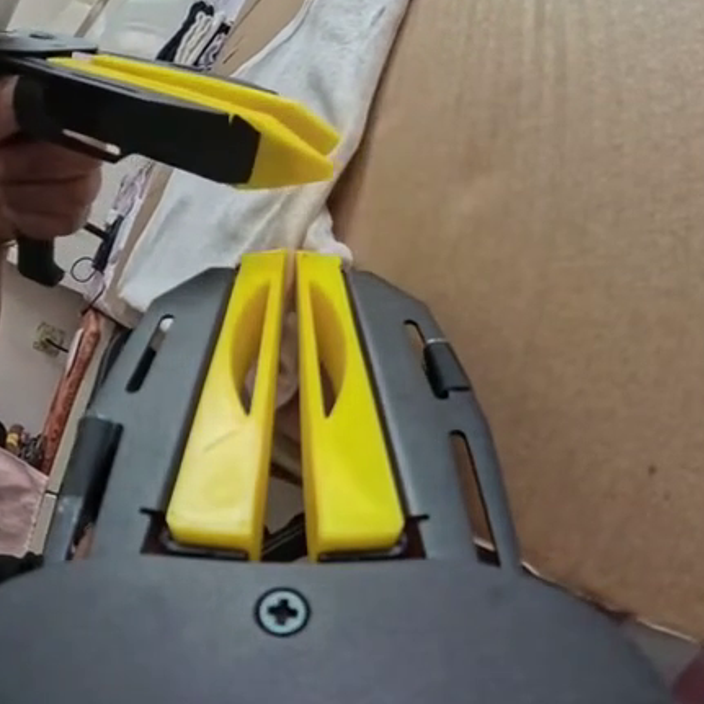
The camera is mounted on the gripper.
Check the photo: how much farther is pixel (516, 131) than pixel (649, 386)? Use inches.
It's 5.0 inches farther away.

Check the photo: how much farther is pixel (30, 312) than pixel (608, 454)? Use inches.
It's 144.3 inches farther away.

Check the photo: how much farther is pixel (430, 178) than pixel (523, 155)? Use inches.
It's 4.1 inches farther away.

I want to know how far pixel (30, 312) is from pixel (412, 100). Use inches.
roughly 190.0 inches

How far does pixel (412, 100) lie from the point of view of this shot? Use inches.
About 21.3 inches from the camera.

